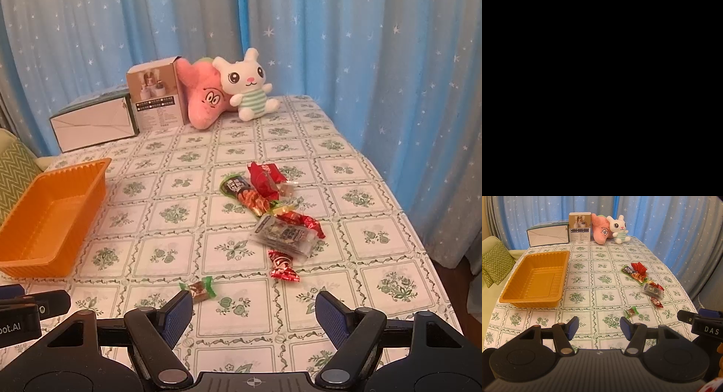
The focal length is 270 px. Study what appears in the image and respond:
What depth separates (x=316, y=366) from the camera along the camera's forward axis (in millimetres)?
233

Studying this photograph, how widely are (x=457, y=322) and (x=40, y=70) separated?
1684 mm

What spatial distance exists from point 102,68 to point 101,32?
0.159 m

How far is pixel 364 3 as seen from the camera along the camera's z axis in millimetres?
653

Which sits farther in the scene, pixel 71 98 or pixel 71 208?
pixel 71 98

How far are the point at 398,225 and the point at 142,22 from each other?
105.0 cm

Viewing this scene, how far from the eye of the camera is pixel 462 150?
833 millimetres

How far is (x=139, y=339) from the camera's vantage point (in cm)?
6.9

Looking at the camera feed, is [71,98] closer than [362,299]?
No

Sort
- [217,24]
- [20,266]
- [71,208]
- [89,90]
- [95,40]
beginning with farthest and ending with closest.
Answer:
[89,90]
[95,40]
[217,24]
[71,208]
[20,266]

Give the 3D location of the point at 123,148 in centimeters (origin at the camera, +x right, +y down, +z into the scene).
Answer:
(-31.1, -13.4, 68.4)

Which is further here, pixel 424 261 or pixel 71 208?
pixel 71 208

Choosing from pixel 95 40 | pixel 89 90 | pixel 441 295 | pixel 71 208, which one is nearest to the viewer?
pixel 441 295

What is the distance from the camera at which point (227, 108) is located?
75.0 cm

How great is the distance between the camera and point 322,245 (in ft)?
1.185

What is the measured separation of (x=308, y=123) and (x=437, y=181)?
0.745 m

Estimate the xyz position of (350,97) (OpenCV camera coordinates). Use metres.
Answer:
(0.376, -0.352, 0.877)

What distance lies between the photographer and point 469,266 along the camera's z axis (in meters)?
1.055

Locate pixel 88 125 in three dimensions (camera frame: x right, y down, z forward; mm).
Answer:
(-439, -214, 696)

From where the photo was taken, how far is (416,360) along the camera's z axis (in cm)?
5.0

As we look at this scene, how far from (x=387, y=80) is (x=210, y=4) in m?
0.612

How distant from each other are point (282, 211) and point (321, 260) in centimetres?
9.4

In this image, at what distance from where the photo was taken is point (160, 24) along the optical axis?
0.820 metres
